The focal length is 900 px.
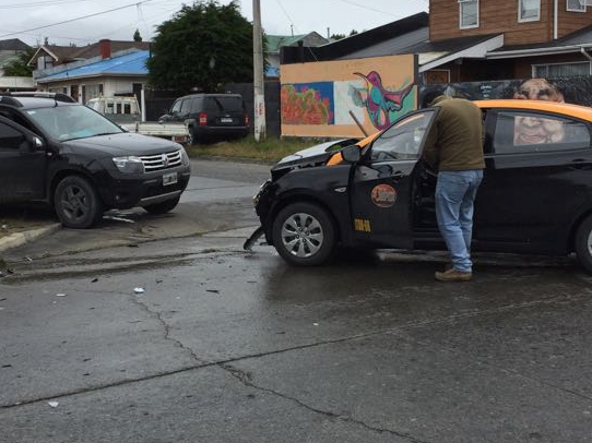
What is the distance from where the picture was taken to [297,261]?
9024mm

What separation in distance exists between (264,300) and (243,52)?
34.5m

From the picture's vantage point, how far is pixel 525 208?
8.12 m

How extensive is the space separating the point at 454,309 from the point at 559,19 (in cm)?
2364

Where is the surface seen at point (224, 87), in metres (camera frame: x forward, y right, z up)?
(38.43, -3.07, 5.74)

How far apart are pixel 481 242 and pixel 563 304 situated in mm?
1370

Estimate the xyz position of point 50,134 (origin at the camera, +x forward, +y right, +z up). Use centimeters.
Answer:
(1200, -329, 116)

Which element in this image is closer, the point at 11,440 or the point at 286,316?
the point at 11,440

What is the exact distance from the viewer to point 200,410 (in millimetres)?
4826

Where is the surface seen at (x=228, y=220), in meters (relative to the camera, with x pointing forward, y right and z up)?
(12.72, -0.95, 0.01)

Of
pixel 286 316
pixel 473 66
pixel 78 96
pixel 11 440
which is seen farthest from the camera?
pixel 78 96

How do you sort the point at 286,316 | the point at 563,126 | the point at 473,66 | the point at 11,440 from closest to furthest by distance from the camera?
the point at 11,440
the point at 286,316
the point at 563,126
the point at 473,66

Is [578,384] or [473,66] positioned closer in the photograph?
[578,384]

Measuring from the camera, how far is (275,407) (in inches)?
191

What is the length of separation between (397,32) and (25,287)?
3435cm

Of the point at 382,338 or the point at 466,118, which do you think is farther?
the point at 466,118

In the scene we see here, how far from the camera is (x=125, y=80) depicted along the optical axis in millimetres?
49493

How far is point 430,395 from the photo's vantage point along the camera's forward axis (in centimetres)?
501

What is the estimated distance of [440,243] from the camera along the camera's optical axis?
8.37m

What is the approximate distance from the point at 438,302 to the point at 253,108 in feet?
76.5

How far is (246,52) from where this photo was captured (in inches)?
1621

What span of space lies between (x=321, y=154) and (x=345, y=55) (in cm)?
3088

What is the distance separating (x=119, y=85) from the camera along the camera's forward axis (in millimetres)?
49533
